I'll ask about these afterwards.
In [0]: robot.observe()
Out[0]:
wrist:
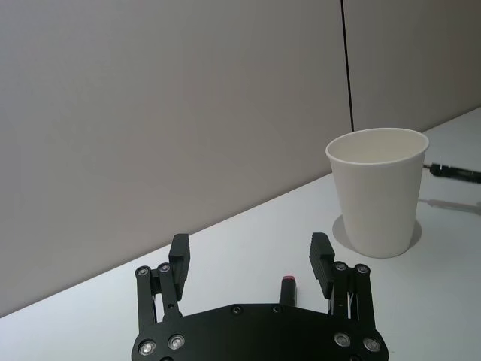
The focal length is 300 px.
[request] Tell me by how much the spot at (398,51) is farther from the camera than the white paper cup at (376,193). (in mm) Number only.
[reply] 215
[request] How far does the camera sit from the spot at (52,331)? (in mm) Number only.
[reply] 315
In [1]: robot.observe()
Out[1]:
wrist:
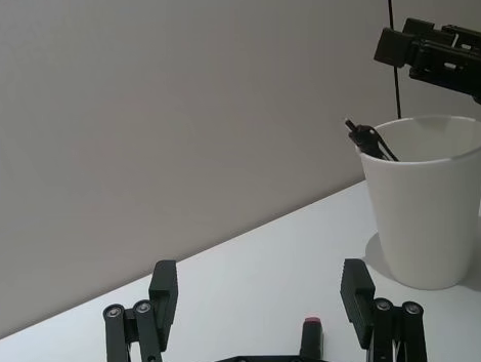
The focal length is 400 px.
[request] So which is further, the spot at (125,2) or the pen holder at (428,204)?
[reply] spot at (125,2)
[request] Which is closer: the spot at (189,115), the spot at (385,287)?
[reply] spot at (385,287)
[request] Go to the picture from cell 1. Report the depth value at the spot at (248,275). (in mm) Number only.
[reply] 373
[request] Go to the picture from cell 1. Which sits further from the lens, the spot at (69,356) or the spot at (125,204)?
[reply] spot at (125,204)
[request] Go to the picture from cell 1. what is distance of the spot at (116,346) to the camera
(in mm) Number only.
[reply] 131
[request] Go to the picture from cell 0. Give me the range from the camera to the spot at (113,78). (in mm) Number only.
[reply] 327
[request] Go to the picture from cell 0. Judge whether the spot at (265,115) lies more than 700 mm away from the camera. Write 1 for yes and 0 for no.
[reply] 0
